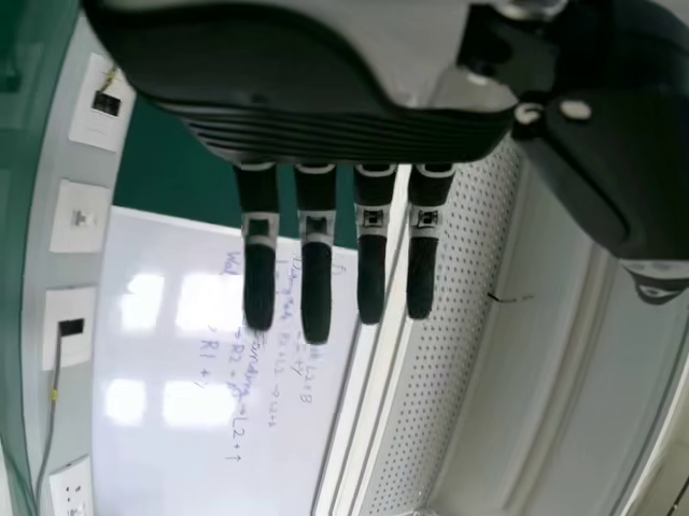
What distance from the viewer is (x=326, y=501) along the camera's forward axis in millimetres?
755

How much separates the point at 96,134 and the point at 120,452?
1.555ft

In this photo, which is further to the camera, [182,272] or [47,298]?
[182,272]

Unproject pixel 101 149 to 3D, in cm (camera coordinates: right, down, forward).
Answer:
(-29.4, -11.4, 42.1)

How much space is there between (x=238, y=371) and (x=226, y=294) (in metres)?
0.133

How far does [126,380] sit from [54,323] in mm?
158

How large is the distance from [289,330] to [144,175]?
32.6 cm

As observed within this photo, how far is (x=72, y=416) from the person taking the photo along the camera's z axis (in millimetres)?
461

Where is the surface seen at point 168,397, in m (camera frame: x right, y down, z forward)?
(-0.285, 0.230, 0.572)

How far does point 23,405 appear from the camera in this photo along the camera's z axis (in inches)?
15.12

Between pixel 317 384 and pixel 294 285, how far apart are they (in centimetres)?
19.1

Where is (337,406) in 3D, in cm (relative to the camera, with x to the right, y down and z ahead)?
(-3.1, 29.4, 73.1)

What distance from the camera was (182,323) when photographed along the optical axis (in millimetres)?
566

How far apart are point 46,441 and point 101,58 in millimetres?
483

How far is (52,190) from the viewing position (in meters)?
0.376

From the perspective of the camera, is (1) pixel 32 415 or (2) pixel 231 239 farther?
(2) pixel 231 239

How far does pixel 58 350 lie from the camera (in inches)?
16.77

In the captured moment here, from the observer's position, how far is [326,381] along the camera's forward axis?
2.332 feet

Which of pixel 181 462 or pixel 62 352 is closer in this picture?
pixel 62 352

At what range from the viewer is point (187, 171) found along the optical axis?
52.7 cm

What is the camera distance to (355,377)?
714 millimetres
